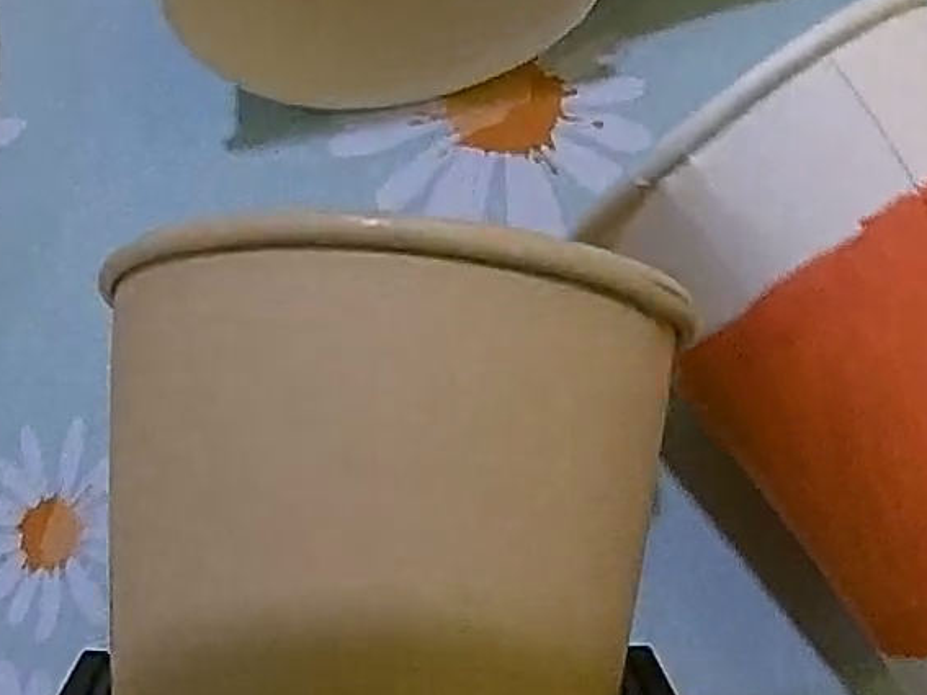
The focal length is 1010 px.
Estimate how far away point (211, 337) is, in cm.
9.0
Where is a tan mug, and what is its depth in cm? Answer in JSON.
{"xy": [381, 437], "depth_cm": 8.6}
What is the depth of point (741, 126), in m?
0.110
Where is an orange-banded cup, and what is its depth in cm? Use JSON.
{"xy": [908, 363], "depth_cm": 11.0}
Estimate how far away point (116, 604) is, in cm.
10.2
